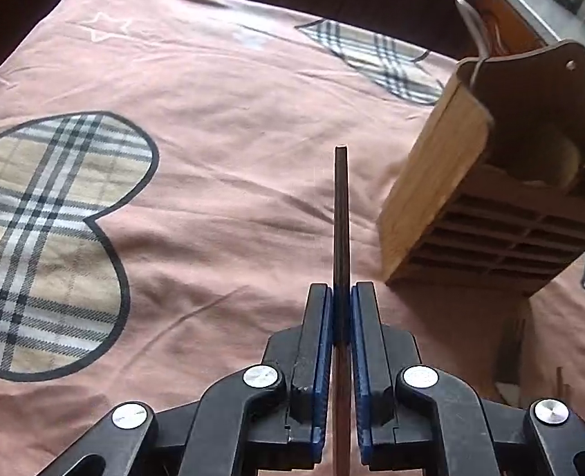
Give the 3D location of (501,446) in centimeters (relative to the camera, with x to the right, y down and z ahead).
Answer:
(3.7, 4.0, 6.5)

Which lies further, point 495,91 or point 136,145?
point 136,145

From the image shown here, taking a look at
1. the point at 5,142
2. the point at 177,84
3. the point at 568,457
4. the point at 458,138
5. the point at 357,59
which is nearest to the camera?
the point at 568,457

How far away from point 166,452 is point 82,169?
9.81 inches

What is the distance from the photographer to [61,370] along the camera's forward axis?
0.631 ft

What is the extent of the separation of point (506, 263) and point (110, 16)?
1.458 ft

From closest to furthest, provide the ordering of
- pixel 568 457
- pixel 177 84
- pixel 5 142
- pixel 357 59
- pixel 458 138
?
pixel 568 457, pixel 458 138, pixel 5 142, pixel 177 84, pixel 357 59

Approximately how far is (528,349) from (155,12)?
1.612ft

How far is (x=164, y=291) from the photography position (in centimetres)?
23.8

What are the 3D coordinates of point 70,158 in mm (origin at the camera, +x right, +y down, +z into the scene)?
(-158, -51, 270)

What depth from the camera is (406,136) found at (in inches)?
15.48

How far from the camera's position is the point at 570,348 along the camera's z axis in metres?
0.293

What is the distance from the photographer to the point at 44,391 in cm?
18.2

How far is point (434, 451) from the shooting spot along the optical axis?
6.6cm

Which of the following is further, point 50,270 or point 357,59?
point 357,59

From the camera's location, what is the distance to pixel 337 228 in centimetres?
14.0

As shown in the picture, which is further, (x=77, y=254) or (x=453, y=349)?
(x=453, y=349)

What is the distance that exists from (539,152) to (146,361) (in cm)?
26.2

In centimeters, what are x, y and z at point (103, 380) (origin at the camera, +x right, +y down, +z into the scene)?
(-9.8, 7.5, 19.7)

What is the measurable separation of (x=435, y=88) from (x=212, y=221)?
1.124 ft

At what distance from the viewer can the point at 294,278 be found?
269 mm

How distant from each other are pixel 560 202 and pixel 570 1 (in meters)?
1.404

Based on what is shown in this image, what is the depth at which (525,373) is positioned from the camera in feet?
0.883
